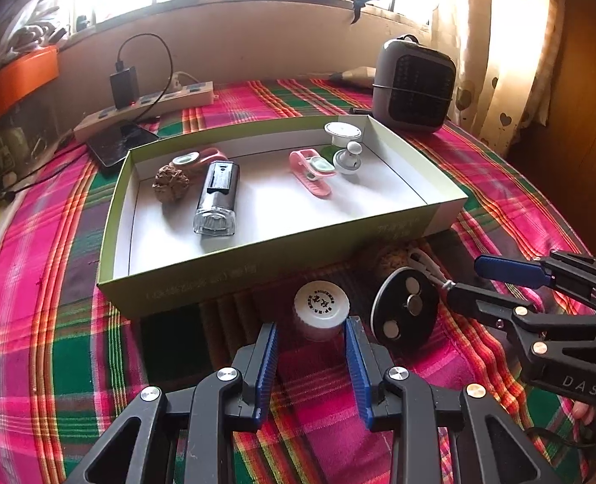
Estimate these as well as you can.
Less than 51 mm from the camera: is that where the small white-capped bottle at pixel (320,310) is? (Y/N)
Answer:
N
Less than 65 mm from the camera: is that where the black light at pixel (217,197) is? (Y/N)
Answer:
N
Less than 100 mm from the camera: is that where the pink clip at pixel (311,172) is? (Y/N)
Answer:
N
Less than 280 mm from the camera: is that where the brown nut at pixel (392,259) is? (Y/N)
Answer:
Y
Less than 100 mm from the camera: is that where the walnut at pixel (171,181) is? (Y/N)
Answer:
N
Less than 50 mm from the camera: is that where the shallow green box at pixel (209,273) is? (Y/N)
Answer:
N
